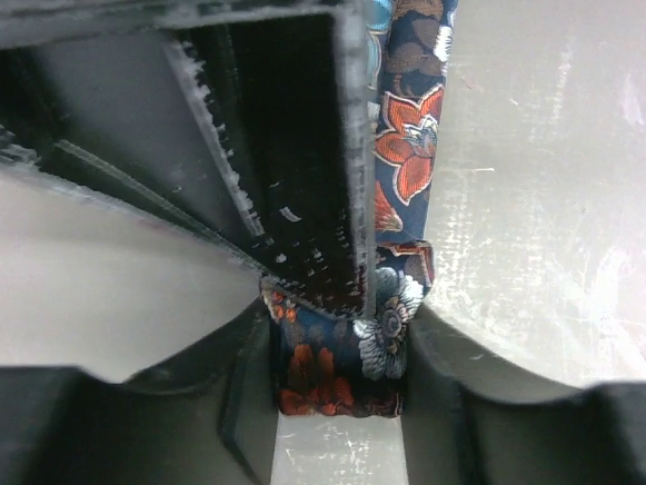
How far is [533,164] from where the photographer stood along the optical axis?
0.465ft

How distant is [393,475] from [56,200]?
155 mm

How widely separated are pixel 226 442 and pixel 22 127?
0.189 ft

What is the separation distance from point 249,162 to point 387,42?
7.3 centimetres

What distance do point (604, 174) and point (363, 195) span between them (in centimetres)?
10.6

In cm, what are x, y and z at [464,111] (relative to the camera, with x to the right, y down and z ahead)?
(4.6, -4.3, 14.1)

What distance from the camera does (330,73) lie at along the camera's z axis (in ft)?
0.208

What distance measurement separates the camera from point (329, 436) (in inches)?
6.20

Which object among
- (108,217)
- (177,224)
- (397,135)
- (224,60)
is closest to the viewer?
(224,60)

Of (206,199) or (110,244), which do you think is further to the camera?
(110,244)

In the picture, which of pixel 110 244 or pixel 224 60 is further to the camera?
pixel 110 244

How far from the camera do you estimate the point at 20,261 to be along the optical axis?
15.4 cm

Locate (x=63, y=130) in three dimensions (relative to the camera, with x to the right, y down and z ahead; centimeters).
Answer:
(-4.3, -1.9, 7.3)

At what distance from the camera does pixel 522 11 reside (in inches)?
5.34

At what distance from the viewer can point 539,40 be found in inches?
5.37

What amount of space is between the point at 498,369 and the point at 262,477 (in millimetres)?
51

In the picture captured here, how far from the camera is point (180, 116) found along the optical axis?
0.071 meters

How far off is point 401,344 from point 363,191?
0.115 ft

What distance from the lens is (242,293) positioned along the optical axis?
152 millimetres

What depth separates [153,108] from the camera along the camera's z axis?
7.0 centimetres

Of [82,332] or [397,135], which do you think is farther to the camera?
[82,332]

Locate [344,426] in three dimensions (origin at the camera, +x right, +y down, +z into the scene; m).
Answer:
(0.008, 0.066, 0.157)

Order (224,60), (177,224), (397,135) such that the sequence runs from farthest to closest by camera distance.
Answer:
1. (397,135)
2. (177,224)
3. (224,60)
